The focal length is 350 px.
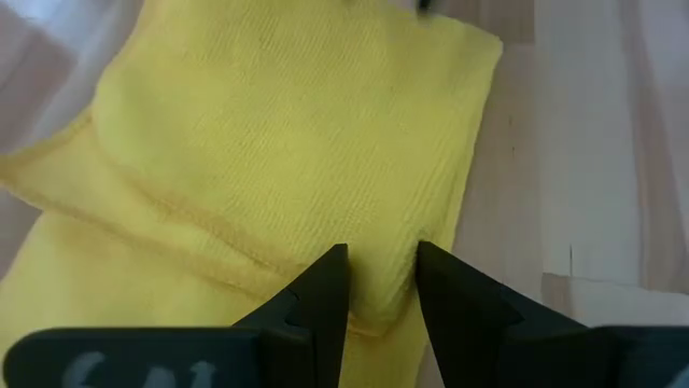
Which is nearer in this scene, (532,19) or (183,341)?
(183,341)

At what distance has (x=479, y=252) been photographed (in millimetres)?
118

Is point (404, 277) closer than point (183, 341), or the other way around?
point (183, 341)

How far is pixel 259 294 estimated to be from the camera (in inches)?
4.66

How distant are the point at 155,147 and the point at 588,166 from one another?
0.164m

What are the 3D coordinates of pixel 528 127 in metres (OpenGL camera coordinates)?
(0.070, 0.027, -0.135)

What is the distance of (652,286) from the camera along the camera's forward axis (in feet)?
0.353

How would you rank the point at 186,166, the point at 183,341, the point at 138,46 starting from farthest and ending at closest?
the point at 138,46 → the point at 186,166 → the point at 183,341

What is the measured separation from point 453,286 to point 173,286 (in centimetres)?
9.9

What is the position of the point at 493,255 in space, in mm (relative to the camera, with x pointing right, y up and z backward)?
(49, -20, -117)

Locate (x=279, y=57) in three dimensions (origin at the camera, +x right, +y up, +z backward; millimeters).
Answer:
(-29, 59, -148)

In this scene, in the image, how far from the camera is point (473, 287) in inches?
2.90

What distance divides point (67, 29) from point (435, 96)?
206mm

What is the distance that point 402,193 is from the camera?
122 mm

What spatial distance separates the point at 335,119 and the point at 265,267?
62 millimetres

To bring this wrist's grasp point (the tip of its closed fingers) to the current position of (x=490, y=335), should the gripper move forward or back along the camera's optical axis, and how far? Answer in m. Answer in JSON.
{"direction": "back", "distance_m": 0.049}

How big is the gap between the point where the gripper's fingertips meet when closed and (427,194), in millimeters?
29

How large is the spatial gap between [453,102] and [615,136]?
6.1 centimetres

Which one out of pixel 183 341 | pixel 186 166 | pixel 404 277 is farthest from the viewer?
pixel 186 166

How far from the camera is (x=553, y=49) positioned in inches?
5.88

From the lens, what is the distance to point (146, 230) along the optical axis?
129mm

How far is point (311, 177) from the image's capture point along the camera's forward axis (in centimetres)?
12.9

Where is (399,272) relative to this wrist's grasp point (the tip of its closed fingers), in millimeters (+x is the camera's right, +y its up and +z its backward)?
(7, -5, -2)

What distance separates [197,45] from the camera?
151 mm

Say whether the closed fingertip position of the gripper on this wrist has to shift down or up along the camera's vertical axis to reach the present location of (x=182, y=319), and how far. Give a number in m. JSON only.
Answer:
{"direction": "down", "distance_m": 0.023}
